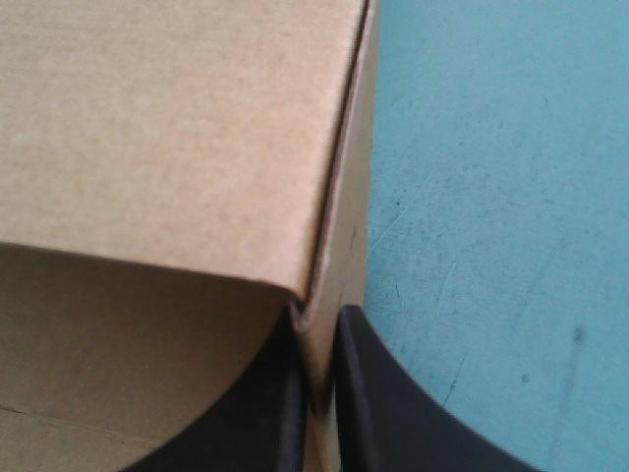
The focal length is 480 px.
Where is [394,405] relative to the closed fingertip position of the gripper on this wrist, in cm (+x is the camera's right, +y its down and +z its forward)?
(1.1, -0.2, -4.6)

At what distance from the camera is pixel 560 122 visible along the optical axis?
305 mm

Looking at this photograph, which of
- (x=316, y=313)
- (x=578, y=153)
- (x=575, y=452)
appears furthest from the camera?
(x=578, y=153)

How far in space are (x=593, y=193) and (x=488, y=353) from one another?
11.4 centimetres

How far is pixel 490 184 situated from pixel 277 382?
244mm

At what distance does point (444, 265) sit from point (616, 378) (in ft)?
0.330

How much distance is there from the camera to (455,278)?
0.277 m

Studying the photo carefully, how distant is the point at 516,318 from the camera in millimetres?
266

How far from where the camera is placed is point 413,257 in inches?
11.17

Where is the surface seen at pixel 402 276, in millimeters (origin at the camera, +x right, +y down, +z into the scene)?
(51, 37, 280)

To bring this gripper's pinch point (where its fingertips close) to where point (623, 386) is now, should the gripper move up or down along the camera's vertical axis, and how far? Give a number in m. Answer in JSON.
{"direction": "down", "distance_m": 0.056}

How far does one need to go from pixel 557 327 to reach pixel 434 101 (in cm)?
15.4

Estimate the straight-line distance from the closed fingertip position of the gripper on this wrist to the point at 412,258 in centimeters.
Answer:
17.1

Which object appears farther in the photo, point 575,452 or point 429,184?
point 429,184

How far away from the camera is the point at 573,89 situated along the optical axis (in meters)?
0.312

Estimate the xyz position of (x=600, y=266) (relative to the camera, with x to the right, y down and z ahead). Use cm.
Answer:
(15.9, 3.0, 27.1)

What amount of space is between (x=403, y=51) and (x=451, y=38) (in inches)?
1.33

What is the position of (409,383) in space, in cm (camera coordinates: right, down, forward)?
(1.7, 3.0, 8.4)

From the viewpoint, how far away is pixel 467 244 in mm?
283

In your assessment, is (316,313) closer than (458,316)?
Yes

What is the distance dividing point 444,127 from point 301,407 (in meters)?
0.261

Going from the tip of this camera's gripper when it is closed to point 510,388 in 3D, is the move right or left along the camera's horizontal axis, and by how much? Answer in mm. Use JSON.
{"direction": "right", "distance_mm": 101}

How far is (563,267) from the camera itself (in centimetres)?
27.3

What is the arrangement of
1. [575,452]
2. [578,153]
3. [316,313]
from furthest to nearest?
[578,153], [575,452], [316,313]

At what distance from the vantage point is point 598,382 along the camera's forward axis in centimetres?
25.1

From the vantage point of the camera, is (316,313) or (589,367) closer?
(316,313)

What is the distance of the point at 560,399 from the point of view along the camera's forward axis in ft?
0.820
